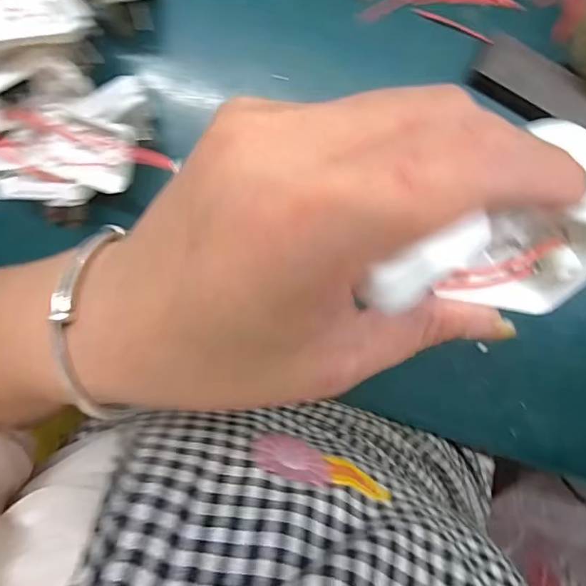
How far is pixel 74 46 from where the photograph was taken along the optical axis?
26.0 centimetres

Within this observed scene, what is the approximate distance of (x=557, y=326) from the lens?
1.048ft

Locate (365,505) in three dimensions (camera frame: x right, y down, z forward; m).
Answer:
(0.035, 0.099, 0.224)

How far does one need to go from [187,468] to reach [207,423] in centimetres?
3.9

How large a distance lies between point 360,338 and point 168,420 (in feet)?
0.467

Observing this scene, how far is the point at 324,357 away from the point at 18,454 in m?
0.184

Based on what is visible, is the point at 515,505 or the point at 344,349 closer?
the point at 344,349

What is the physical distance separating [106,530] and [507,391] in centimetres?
26.9

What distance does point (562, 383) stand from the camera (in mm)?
330

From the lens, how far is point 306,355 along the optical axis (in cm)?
12.0

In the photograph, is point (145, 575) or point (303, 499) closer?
point (145, 575)

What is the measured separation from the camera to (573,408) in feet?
1.093

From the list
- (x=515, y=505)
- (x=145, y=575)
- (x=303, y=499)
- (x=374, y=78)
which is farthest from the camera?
(x=515, y=505)

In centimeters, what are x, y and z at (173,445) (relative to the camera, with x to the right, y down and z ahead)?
(-5.2, 6.7, 21.3)

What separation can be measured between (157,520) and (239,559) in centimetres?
3.3

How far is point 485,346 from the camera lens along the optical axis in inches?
12.66

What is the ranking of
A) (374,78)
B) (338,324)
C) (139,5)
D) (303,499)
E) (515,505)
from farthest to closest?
(515,505)
(374,78)
(139,5)
(303,499)
(338,324)

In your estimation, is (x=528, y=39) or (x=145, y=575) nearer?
(x=145, y=575)

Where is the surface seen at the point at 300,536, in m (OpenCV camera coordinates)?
(0.004, 0.094, 0.189)

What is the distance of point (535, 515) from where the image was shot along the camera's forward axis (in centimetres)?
73.2

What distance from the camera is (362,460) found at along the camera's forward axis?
0.260 m

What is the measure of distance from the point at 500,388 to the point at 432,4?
26.2cm

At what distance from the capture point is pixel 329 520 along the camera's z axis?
0.203 metres
